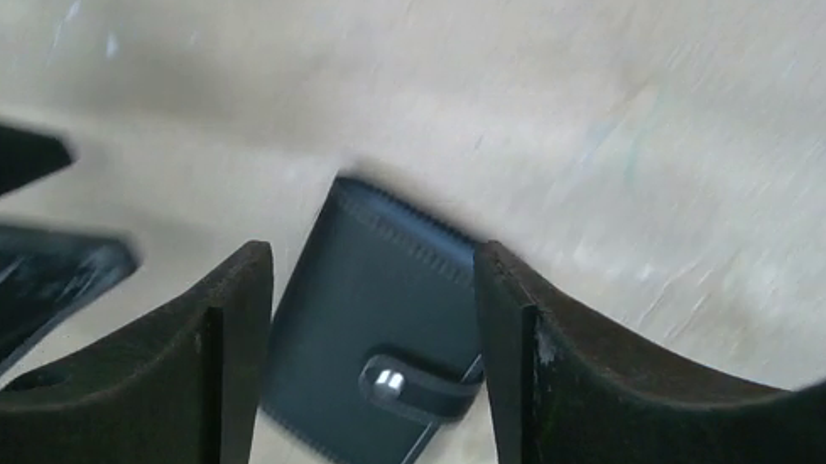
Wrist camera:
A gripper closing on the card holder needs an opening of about eight centimetres.
